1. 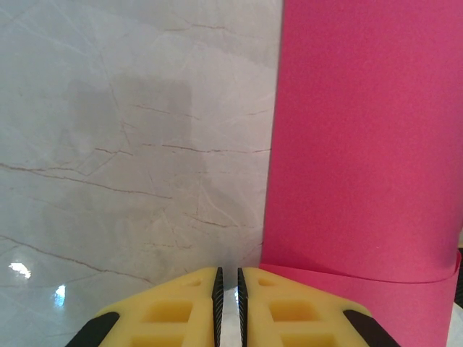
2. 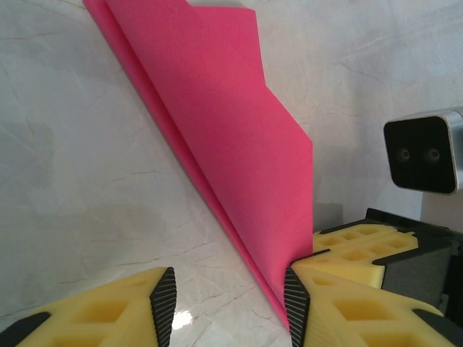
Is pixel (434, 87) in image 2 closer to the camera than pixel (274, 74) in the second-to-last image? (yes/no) no
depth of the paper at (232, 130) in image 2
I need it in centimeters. about 11.1 cm
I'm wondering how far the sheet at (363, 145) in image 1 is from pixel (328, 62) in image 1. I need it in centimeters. about 2.9 cm
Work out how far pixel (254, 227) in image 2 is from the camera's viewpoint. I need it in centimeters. about 12.7 cm
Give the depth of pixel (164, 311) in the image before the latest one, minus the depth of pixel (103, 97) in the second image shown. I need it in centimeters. -2.7 cm
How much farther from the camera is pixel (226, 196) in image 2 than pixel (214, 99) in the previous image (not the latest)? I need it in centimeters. 4.0 cm
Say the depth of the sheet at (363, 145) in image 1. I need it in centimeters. about 9.3 cm
